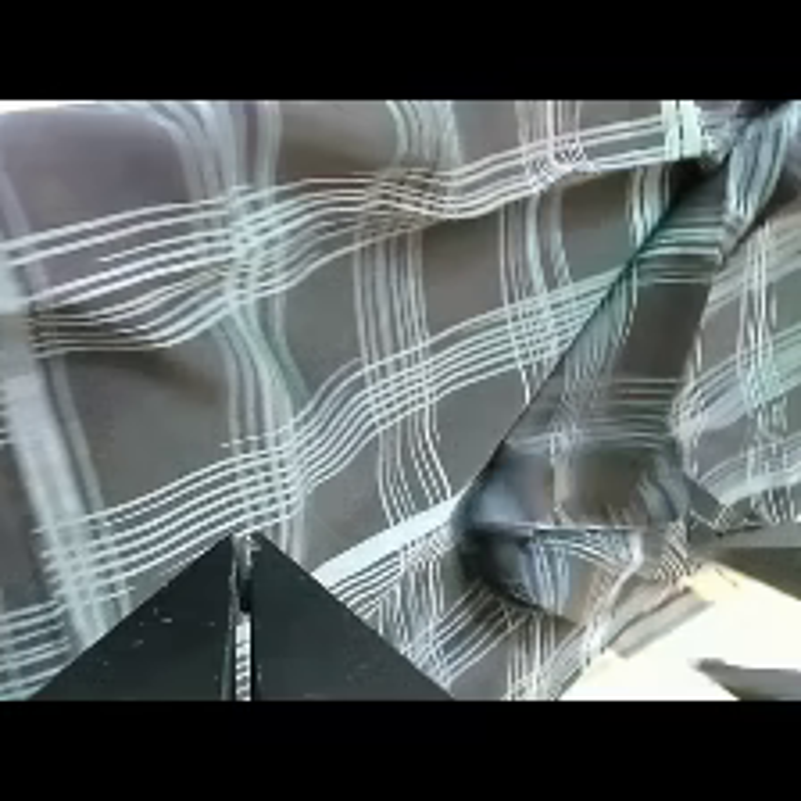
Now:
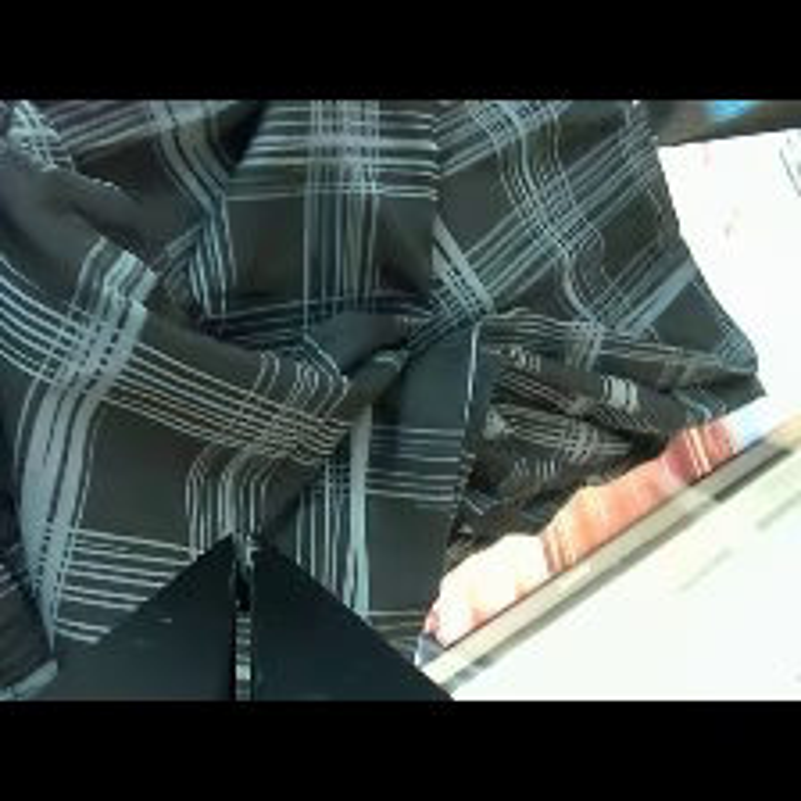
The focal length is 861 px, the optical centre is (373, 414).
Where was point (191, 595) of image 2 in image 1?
on the gripper
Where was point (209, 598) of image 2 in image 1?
on the gripper
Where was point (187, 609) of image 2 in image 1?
on the gripper
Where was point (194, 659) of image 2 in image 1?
on the gripper
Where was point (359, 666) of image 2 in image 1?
on the gripper
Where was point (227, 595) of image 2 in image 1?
on the gripper
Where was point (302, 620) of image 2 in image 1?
on the gripper
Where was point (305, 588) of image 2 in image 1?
on the gripper
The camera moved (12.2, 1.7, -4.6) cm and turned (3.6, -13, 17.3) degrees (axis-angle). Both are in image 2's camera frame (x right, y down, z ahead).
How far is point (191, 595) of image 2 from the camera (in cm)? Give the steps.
Match in image 1: it moves with the camera, so can't triangulate
Estimated depth ≈ 12.9 cm
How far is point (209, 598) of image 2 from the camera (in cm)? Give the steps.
Match in image 1: it moves with the camera, so can't triangulate
Estimated depth ≈ 12.9 cm
